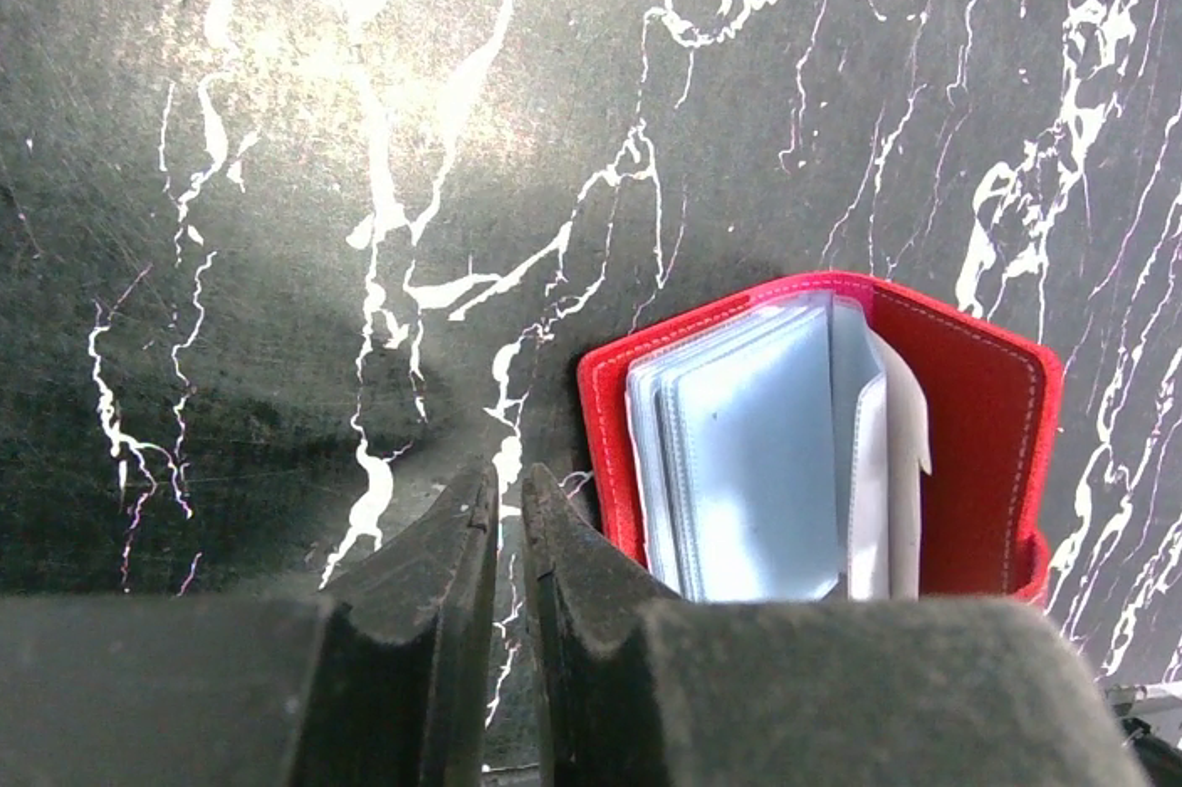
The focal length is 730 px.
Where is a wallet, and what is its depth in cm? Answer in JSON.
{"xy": [825, 388], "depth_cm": 19.4}
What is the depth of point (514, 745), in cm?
20.8
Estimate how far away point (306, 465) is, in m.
0.157
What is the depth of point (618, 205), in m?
0.176
